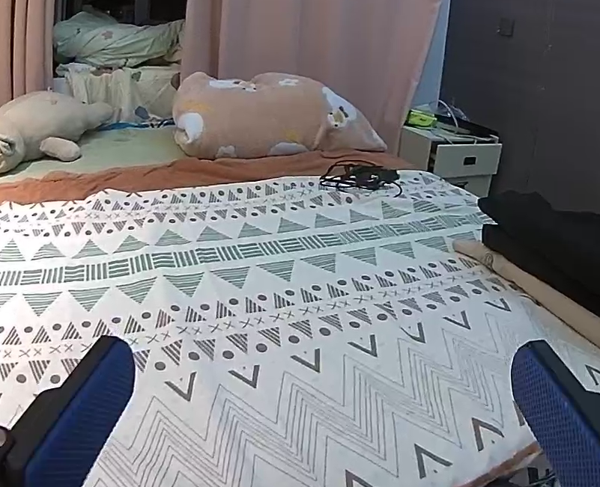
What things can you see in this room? A bed, patterned cover, pillow, plush toy, black cables, curtains, white cabinet and dark cloth.
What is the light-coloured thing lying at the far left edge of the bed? A plush toy.
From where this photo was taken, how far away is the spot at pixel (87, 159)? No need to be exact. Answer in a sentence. Seen from the camera, the spot at pixel (87, 159) lies at a depth of 49 in.
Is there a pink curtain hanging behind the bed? Yes, a pink curtain hangs behind the bed.
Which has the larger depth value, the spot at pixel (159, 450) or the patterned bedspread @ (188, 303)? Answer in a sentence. Between the spot at pixel (159, 450) and the patterned bedspread @ (188, 303), the object deeper in the scene is the patterned bedspread @ (188, 303).
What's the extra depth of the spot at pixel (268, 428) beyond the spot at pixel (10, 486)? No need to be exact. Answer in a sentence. The depth of the spot at pixel (268, 428) minus the depth of the spot at pixel (10, 486) comes out to 15 in.
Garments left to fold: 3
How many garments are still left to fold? There are 3 garments left to fold.
